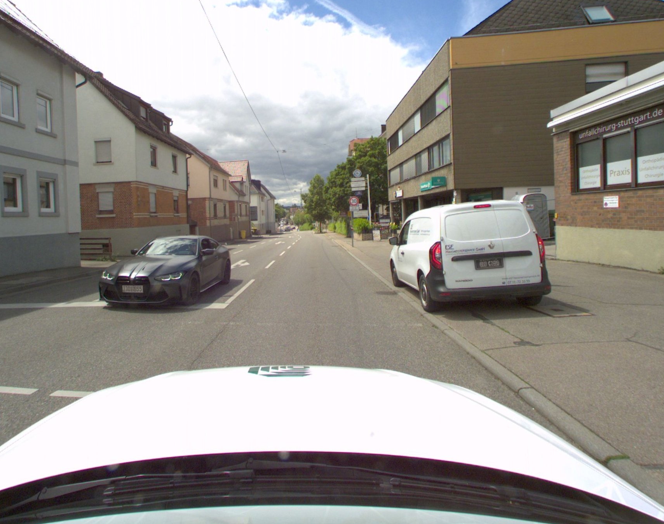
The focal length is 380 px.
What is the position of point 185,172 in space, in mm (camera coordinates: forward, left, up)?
(28060, 11777, 7017)

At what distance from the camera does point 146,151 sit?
830 inches

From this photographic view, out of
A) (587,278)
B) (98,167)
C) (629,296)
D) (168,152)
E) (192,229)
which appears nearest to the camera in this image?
(629,296)

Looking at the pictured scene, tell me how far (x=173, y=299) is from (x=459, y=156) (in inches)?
707

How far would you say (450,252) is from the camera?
20.6 feet

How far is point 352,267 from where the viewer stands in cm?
1422

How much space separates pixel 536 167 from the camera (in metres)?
21.1

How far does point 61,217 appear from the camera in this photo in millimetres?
13564

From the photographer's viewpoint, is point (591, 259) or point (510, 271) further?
point (591, 259)

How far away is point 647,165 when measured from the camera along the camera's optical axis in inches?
385

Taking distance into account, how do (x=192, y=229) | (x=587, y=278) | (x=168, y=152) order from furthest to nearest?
(x=192, y=229) → (x=168, y=152) → (x=587, y=278)

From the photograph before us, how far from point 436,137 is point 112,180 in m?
19.2

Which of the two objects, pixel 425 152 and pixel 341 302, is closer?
pixel 341 302

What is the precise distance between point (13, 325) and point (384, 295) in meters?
7.10

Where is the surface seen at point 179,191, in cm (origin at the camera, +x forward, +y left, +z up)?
(2683, 1171, 524)

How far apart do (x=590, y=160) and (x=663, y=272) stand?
3955 millimetres

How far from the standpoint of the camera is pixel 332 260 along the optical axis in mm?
16877

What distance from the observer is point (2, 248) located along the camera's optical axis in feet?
34.9

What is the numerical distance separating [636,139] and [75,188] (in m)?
18.4

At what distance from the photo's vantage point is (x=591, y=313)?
6249mm

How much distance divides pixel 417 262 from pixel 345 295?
2366mm

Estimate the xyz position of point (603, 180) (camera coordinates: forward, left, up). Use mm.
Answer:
(11069, -7007, 2209)

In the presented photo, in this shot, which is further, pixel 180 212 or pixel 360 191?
pixel 360 191
